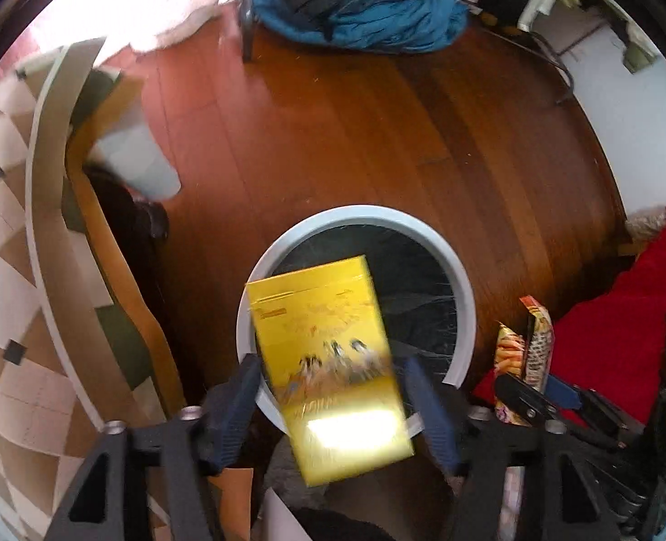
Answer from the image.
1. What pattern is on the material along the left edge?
Brown, green and white checks
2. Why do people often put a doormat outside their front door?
It lets people wipe dirt and water off their shoes before they come inside.
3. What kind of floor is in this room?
The floor is reddish-brown wood laid in planks.
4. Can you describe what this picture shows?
A gripper's dark fingers are around a shiny yellow box above a round, white-rimmed bin, with fabric and other household things around the edges.
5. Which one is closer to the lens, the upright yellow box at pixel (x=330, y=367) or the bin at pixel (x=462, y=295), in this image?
the upright yellow box
